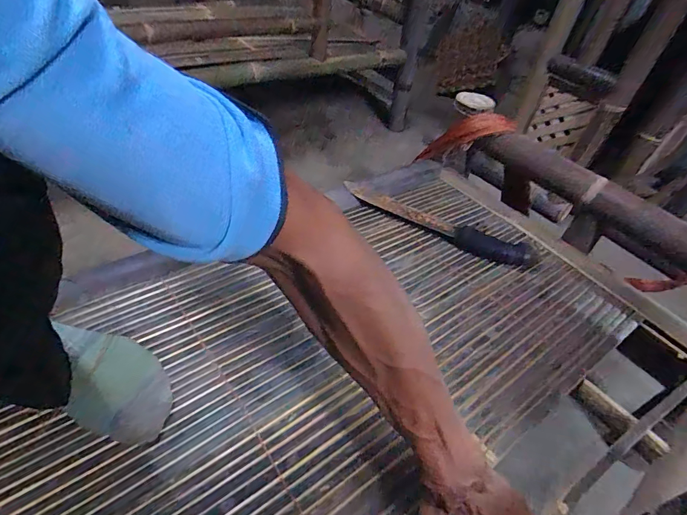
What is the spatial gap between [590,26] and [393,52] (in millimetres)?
612

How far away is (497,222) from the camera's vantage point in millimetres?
775

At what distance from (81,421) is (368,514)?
1.016ft

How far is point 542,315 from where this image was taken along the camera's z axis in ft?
1.944

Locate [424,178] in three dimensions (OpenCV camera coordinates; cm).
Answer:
(17.2, -17.0, 83.4)

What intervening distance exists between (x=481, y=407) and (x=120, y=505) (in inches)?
15.38

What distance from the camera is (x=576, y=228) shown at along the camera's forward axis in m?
0.734

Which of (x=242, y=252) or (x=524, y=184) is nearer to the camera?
(x=242, y=252)

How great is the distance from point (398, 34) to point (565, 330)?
3.952ft

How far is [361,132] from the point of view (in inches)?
69.00

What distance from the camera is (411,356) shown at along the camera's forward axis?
0.270m

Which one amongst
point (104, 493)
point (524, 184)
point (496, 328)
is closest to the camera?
point (104, 493)

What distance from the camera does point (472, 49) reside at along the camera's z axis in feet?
5.485

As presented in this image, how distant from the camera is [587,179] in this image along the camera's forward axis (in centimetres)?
71.3

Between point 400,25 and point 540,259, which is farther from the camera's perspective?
point 400,25

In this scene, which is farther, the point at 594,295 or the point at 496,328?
the point at 594,295

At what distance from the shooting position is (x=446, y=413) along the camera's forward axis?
0.294 metres

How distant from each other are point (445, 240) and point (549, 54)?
114.0 centimetres

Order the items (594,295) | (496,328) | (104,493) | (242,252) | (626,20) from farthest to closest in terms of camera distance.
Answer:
(626,20) → (594,295) → (496,328) → (104,493) → (242,252)

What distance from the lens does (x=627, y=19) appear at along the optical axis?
1.055 m

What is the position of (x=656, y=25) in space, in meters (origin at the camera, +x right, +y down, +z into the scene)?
(0.828, -0.615, 1.034)

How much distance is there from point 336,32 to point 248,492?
1.485 meters

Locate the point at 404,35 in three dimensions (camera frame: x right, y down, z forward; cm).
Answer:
(21.6, -78.9, 138.7)
